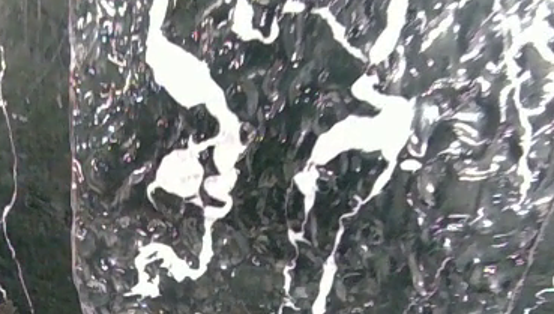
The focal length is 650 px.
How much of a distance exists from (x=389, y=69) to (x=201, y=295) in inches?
3.26

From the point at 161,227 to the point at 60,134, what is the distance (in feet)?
0.127

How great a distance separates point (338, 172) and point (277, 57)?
0.032 meters

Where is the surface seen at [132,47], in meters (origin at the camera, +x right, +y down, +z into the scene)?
(-0.036, -0.027, 0.162)

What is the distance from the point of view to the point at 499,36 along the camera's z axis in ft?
0.500

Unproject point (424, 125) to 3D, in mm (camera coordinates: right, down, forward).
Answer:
(32, -7, 162)

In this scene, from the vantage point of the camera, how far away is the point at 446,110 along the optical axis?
0.160m

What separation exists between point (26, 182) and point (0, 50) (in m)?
0.040

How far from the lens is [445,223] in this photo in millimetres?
171

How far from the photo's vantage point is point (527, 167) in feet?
0.534

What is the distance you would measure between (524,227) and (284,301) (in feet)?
0.206

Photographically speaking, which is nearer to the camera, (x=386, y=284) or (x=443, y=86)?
(x=443, y=86)

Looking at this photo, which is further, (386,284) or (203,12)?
(386,284)

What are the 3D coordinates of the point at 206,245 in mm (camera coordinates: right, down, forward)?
(-20, 25, 183)

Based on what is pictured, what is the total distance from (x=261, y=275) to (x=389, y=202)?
0.041 metres

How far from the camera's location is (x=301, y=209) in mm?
175

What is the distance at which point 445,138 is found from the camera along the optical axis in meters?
0.163

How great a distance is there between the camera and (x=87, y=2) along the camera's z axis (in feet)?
0.522

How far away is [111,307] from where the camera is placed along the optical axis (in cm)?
19.8

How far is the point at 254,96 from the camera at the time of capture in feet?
0.537
